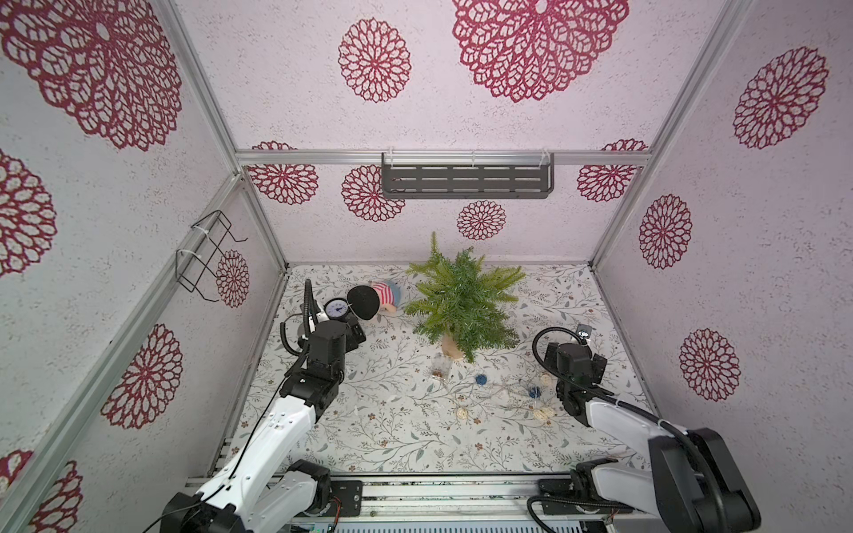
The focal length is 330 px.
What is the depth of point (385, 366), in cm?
97.7
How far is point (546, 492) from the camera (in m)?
0.764
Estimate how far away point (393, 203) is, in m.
1.088
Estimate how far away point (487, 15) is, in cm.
71.5
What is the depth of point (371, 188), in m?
1.043
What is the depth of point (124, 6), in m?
0.617
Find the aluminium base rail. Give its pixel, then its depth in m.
(400, 503), 0.759 m
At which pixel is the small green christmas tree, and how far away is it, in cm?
(464, 301), 75.8 cm
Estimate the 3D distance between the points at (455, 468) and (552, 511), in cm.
23.1
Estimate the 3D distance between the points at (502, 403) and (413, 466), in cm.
28.6
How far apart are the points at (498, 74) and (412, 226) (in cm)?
50.9
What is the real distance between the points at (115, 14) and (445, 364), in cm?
101.3
